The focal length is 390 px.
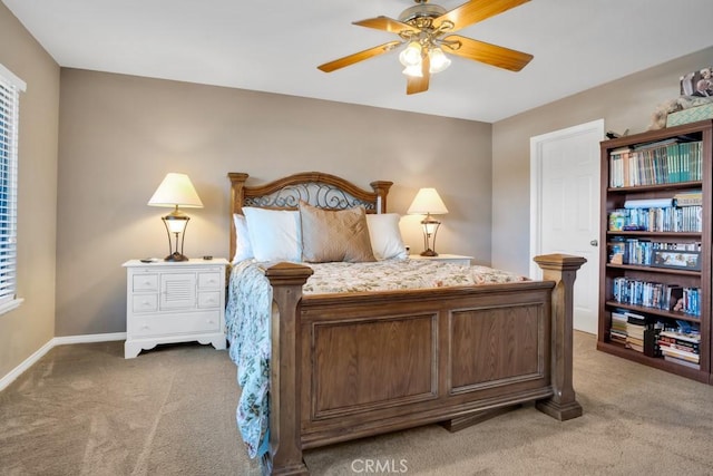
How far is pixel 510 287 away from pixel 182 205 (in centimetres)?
268

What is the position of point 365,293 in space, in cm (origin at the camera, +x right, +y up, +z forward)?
(4, -26, 178)

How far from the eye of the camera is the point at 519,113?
4555mm

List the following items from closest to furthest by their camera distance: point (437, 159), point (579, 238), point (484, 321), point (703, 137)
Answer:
point (484, 321) < point (703, 137) < point (579, 238) < point (437, 159)

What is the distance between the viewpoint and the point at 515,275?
2.28 meters

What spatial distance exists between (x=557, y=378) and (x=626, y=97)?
2755 mm

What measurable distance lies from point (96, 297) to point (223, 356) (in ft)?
4.42

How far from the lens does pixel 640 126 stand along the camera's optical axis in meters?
3.34

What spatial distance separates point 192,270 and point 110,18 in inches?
73.2

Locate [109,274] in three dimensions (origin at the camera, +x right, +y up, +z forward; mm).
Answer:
(-2218, -330, 3463)

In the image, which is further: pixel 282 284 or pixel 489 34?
pixel 489 34

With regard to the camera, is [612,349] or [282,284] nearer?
[282,284]

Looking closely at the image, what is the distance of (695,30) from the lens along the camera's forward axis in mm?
2676

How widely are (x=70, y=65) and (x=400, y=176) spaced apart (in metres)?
3.29

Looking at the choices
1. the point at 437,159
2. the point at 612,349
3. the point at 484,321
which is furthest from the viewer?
the point at 437,159

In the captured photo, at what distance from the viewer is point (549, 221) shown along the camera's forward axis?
4305 millimetres

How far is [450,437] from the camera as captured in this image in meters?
1.92

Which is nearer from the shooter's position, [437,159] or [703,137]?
[703,137]

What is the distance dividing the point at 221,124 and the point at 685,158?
389 cm

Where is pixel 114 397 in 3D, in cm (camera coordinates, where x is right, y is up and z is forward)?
(-146, -96, 232)

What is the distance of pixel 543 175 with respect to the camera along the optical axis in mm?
4371

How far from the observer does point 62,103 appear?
334cm

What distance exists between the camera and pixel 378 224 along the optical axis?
3.80m
